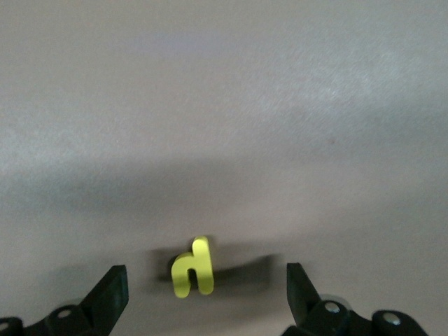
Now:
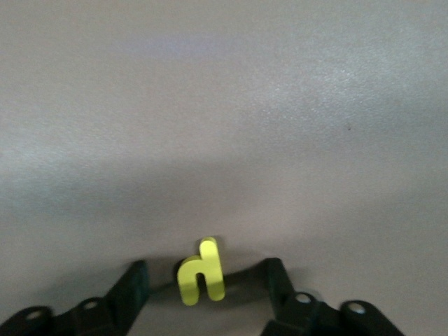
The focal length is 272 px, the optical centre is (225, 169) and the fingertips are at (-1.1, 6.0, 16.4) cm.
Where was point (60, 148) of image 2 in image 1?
[69, 149]
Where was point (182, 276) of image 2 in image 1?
[175, 270]
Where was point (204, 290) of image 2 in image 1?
[194, 284]
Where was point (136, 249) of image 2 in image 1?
[134, 245]
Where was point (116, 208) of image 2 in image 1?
[117, 206]
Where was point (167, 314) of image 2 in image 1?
[160, 304]
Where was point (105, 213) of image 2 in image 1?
[107, 211]
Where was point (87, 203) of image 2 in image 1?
[91, 201]
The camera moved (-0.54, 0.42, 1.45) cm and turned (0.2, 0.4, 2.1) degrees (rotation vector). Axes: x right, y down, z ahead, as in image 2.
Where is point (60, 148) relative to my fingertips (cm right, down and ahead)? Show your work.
Same point in image 1: (69, 149)
Lens distortion: small
With the camera's turn undone = (69, 149) rotated by (-0.2, -0.4, -2.1) degrees = (66, 156)
Parallax in y = 156 - 148 = 8 px, too small to triangulate
Depth ~ 14.4 cm
Right of the camera = (x - centre x) * depth / focal length = (60 - 225) * 14.4 / 272 = -8.7 cm
Down from the camera = (y - centre y) * depth / focal length = (148 - 169) * 14.4 / 272 = -1.1 cm
Offset = (right, down, depth) - fingertips = (-8.7, -1.1, 14.4) - (-1.1, 6.0, 16.4) = (-7.6, -7.1, -2.0) cm
Would the fingertips close on that exact spot? no
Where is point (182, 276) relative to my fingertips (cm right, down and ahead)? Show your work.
Same point in image 1: (175, 270)
Lens distortion: small
With the camera's turn undone = (175, 270) rotated by (-0.2, -0.4, -2.1) degrees = (177, 273)
Parallax in x = 177 - 182 = -5 px, too small to triangulate
Depth ~ 14.2 cm
Right of the camera = (x - centre x) * depth / focal length = (182 - 225) * 14.2 / 272 = -2.2 cm
Down from the camera = (y - centre y) * depth / focal length = (276 - 169) * 14.2 / 272 = 5.6 cm
Offset = (right, down, depth) - fingertips = (-2.2, 5.6, 14.2) - (-1.1, 6.0, 16.4) = (-1.1, -0.4, -2.2) cm
Would the fingertips close on that exact spot? yes
